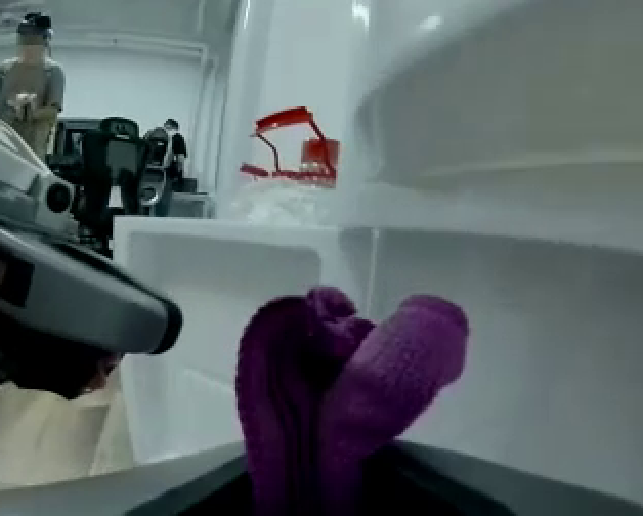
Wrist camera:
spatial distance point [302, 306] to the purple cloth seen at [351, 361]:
0.8in.
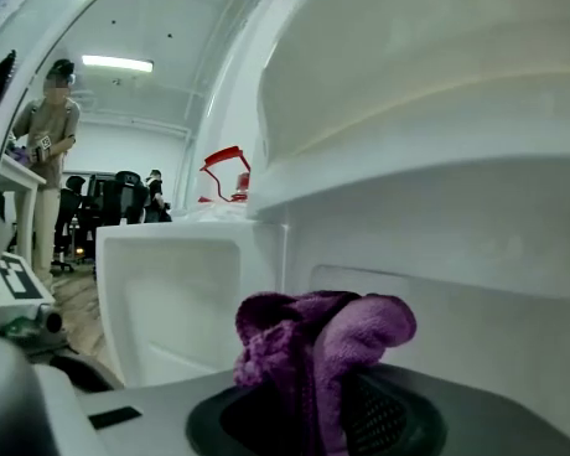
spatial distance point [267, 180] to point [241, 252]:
2.8in.
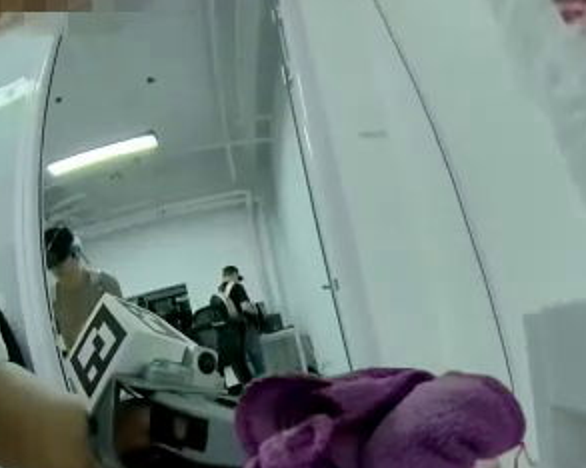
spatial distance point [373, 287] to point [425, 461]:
33.7in.
